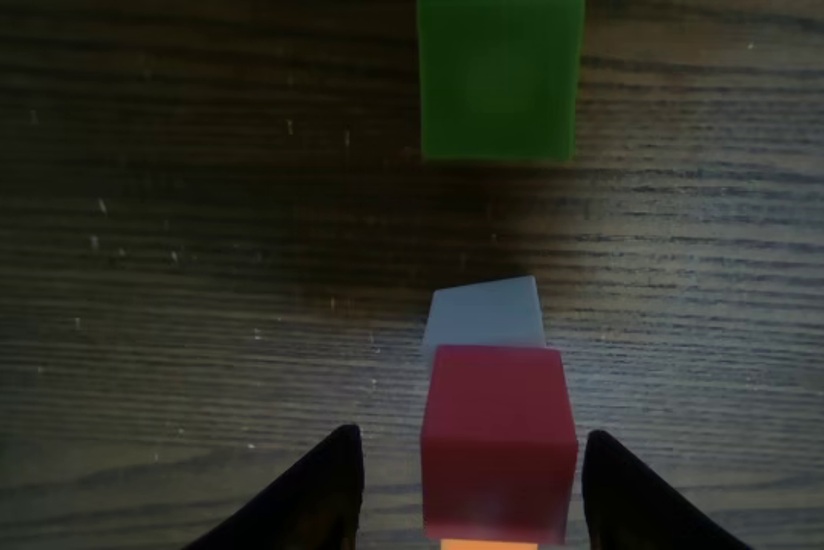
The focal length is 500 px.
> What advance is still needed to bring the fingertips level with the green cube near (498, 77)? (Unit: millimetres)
14 millimetres.
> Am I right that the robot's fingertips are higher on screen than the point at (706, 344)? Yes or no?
No.
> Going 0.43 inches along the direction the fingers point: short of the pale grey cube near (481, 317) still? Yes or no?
Yes.
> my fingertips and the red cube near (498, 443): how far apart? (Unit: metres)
0.02 metres.
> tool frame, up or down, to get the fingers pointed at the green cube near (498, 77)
Up.
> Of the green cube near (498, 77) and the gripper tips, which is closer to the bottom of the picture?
The gripper tips.
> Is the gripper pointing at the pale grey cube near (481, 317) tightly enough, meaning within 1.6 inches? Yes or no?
Yes.
